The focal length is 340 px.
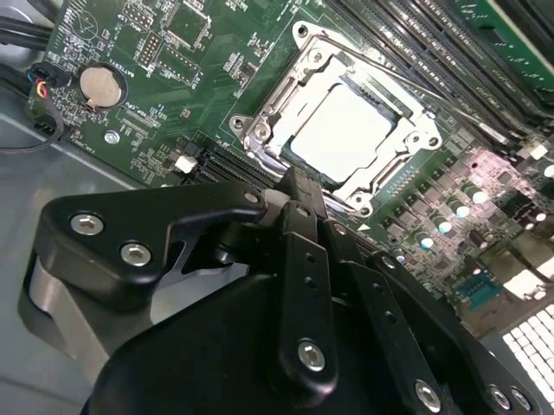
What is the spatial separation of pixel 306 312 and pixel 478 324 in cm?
22.3

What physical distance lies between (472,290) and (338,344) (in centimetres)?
21.5

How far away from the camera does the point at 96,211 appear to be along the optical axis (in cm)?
7.6

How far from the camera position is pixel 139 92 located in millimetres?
178

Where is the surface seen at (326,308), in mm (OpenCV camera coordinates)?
(11, 23, 76)

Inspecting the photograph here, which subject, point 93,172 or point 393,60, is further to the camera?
point 93,172

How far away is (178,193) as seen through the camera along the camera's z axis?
96mm

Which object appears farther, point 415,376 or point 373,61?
point 373,61

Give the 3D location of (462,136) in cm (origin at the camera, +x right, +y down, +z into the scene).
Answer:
(10.7, -4.0, 19.4)

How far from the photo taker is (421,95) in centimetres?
18.1

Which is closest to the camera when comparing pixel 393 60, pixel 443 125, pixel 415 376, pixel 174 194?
pixel 415 376

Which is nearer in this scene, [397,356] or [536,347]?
[397,356]

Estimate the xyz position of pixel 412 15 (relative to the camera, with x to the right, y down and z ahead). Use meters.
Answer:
(0.065, -0.090, 0.160)

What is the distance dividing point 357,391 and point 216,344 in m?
0.029

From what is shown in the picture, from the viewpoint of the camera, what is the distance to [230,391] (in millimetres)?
58

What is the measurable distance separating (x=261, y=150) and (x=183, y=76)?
0.182 ft

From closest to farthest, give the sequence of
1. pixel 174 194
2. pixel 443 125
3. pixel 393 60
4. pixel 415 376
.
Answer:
pixel 415 376 → pixel 174 194 → pixel 393 60 → pixel 443 125

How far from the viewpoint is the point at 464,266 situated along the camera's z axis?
9.53 inches

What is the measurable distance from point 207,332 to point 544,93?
0.658 ft

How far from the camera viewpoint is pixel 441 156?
0.200 m

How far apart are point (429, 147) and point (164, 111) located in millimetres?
150

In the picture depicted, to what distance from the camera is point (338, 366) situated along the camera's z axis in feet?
0.232

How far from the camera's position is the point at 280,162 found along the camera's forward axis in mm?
195
